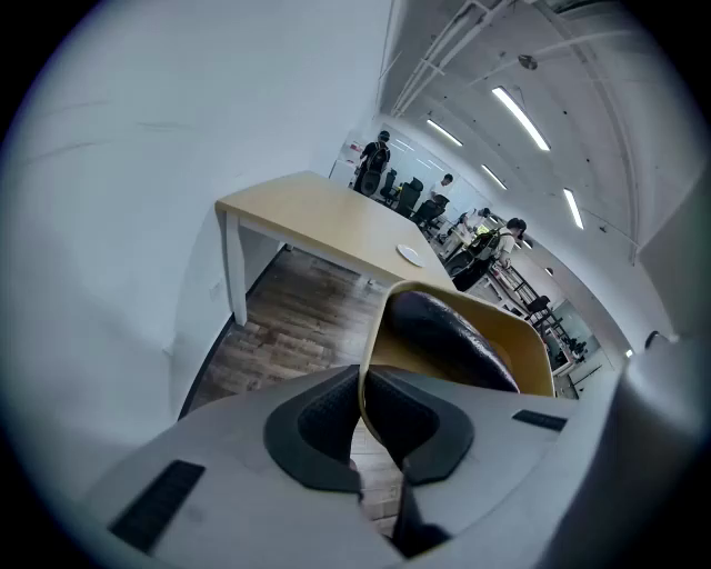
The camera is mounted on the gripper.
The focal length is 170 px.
Let me know the depth of the spot at pixel 462,268. Answer: 193 centimeters
Which one is more distant from the lens: the spot at pixel 347,153 or the spot at pixel 419,156? Answer: the spot at pixel 419,156
Tell me whether the spot at pixel 469,160 is closer to the camera than the spot at pixel 289,179. Reply YES or NO. Answer: NO
please estimate depth for the spot at pixel 228,363 Answer: 68 centimeters
What is the true 3D distance from the spot at pixel 228,363 to the spot at pixel 419,156? Answer: 571 centimeters
